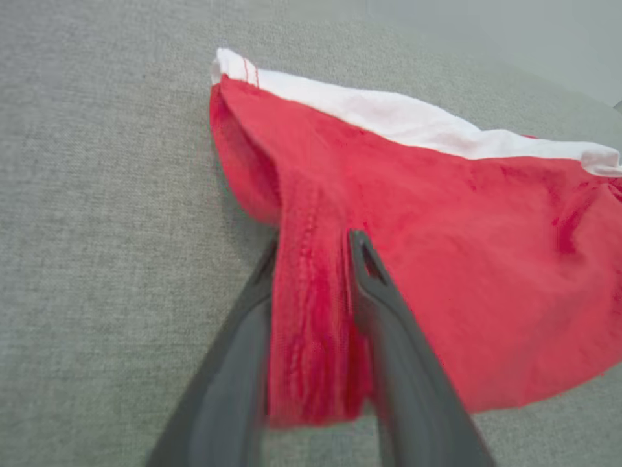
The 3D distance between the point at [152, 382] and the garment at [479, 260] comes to 12.7 centimeters.
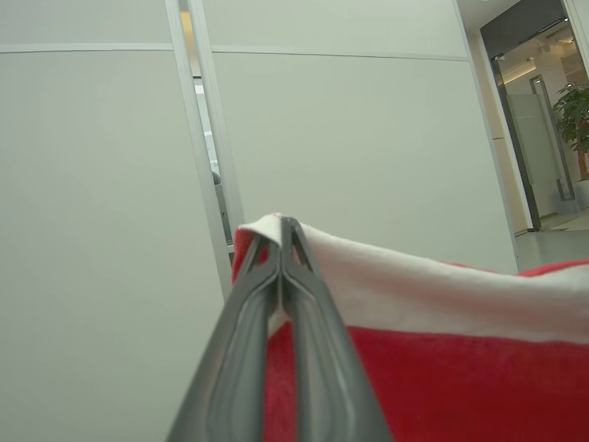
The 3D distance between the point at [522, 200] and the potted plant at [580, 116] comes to 122.1 centimeters.
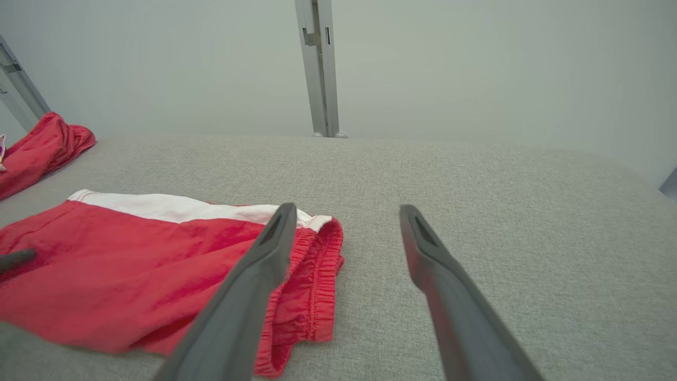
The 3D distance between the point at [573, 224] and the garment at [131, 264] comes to 41.5 centimeters.
